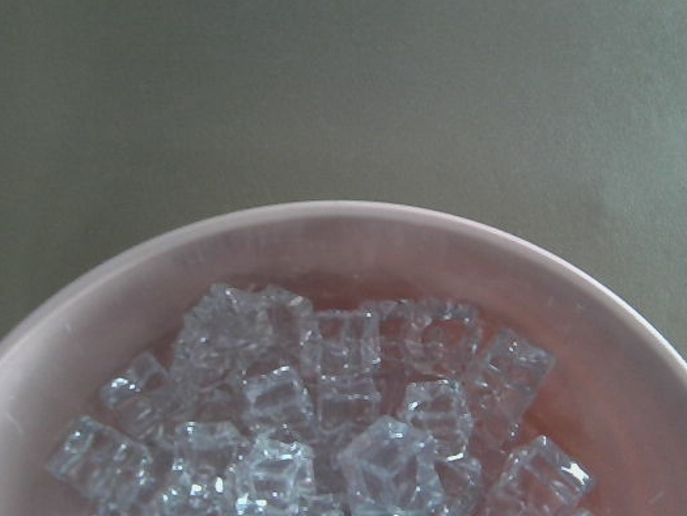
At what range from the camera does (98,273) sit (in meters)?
0.130

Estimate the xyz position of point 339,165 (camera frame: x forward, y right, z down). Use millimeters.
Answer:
(233, -2, -35)

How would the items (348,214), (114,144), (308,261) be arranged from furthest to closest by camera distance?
(114,144) > (308,261) > (348,214)

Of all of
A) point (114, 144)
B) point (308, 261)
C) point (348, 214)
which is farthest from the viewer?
point (114, 144)

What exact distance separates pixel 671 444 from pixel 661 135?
0.137m

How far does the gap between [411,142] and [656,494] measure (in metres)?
0.143

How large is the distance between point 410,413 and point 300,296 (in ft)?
0.164

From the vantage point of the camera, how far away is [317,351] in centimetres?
18.5

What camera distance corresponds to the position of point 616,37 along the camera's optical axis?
239 millimetres

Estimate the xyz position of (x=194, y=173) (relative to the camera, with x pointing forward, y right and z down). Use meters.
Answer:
(0.230, -0.057, -0.032)

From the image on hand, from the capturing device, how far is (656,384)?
14.3 cm

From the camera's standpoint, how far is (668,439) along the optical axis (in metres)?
0.150

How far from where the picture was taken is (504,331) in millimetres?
181

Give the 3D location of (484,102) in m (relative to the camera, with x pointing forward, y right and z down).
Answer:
(0.236, 0.055, -0.060)

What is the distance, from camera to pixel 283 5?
0.766 feet

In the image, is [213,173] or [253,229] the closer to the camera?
[253,229]

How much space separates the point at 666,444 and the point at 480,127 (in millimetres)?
132

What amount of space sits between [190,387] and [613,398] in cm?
12.1

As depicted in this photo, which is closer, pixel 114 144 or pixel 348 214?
pixel 348 214

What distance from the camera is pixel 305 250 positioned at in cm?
15.5

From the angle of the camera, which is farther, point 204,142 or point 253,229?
point 204,142

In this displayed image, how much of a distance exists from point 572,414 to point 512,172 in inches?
3.79

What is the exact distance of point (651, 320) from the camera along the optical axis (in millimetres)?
237
